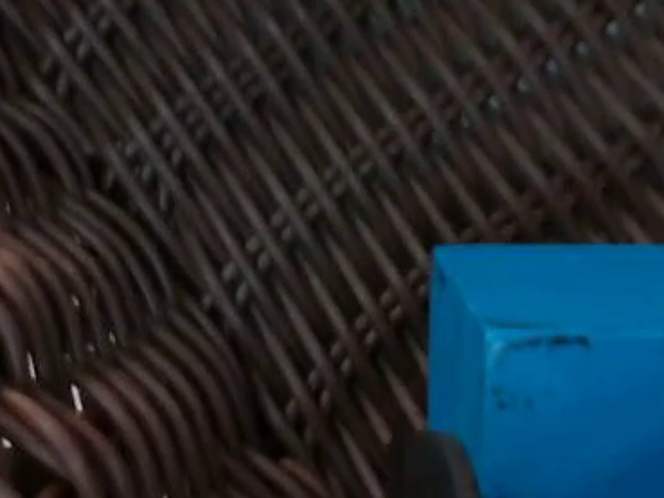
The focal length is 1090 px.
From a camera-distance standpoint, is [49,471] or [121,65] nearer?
[49,471]

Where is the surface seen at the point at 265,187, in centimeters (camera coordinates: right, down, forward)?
(-1.1, -1.0, 17.8)

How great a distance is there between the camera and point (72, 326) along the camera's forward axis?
14.8 centimetres

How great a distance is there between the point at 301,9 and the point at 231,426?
0.070 meters

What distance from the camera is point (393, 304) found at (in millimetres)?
175

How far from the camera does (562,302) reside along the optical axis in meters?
0.113

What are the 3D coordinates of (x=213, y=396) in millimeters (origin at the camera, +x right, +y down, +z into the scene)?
(-18, 22, 165)

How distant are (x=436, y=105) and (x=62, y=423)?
8.2 cm

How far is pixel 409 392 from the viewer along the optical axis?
173 millimetres

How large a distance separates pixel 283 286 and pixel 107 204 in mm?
31

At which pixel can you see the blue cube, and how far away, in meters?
(646, 428), 0.102 meters

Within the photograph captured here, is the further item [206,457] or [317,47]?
[317,47]

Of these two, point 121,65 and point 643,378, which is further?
point 121,65

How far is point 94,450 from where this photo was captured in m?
0.136

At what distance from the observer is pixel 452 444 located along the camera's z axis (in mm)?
113

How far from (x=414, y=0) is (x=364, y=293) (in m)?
0.050

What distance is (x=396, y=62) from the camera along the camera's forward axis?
181 millimetres

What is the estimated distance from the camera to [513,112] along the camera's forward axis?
17.9 cm
